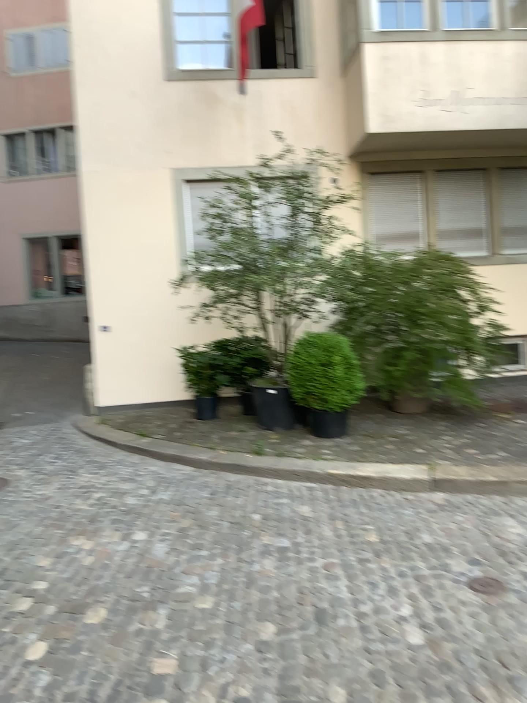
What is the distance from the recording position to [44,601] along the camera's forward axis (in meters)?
3.01

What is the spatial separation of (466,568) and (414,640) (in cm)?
79

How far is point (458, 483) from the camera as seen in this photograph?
181 inches

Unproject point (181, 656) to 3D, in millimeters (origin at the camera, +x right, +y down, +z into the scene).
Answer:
(-353, 1296, 2480)

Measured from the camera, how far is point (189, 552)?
3.52m

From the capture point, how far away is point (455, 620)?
263 cm

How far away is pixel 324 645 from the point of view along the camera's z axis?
250 centimetres

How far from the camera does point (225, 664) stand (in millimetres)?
2412

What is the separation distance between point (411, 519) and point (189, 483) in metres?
1.89

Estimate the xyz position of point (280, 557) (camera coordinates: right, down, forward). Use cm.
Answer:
(9, 120, 338)

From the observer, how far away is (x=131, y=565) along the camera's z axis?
3365 mm

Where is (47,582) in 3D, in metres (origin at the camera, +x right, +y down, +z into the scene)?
(-1.20, 1.28, 3.22)

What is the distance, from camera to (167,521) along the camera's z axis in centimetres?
403

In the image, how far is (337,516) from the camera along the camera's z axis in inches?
158
